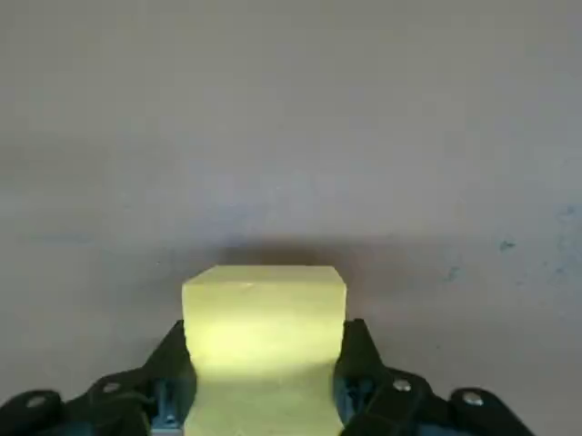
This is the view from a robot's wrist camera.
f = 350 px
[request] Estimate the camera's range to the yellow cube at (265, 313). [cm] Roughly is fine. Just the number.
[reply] 12
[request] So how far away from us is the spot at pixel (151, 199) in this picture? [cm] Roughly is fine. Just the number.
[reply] 19
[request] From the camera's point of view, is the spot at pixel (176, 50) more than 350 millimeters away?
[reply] No.
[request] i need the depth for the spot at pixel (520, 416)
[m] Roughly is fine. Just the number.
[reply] 0.19
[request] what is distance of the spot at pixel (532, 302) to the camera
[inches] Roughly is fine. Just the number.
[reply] 7
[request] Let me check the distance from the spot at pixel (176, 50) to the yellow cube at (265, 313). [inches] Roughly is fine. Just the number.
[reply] 6
